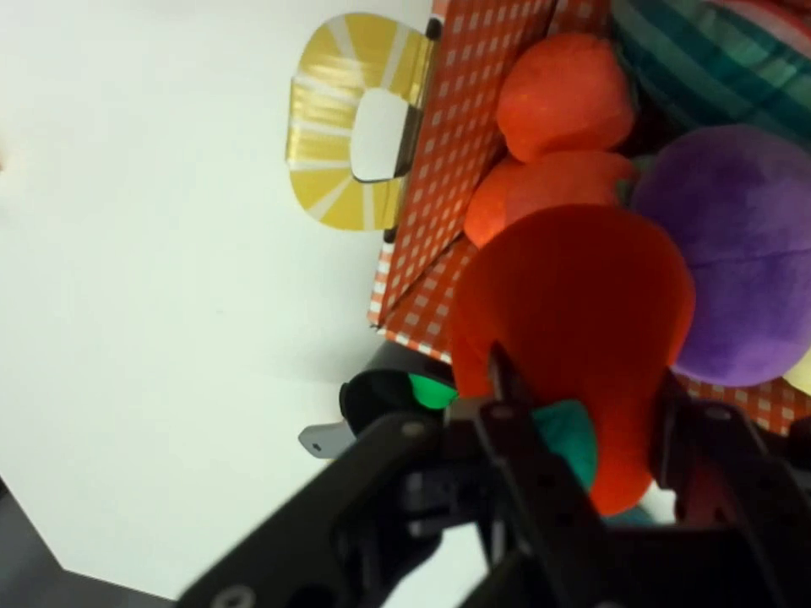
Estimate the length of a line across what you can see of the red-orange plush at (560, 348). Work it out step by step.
True size ≈ 5.8 cm
Edges: (448, 320), (663, 374)
Size in pixels = sqrt((663 - 448)^2 + (374 - 320)^2) = 222 px
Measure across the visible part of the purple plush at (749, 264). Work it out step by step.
True size ≈ 8.4 cm
Edges: (713, 127), (779, 375)
Size in pixels = sqrt((779 - 713)^2 + (375 - 127)^2) = 257 px
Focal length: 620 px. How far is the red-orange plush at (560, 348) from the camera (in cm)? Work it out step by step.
Distance from the camera = focal length * true size / size in pixels = 620 * 5.8 / 222 = 16.2 cm
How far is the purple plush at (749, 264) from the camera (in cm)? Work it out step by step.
Distance from the camera = focal length * true size / size in pixels = 620 * 8.4 / 257 = 20.3 cm
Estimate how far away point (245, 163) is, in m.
0.37
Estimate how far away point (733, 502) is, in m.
0.09
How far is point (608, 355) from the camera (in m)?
0.14
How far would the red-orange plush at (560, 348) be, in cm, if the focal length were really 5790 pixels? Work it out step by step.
Distance from the camera = focal length * true size / size in pixels = 5790 * 5.8 / 222 = 151.3 cm
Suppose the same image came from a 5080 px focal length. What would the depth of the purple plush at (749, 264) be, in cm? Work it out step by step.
Distance from the camera = focal length * true size / size in pixels = 5080 * 8.4 / 257 = 166.0 cm
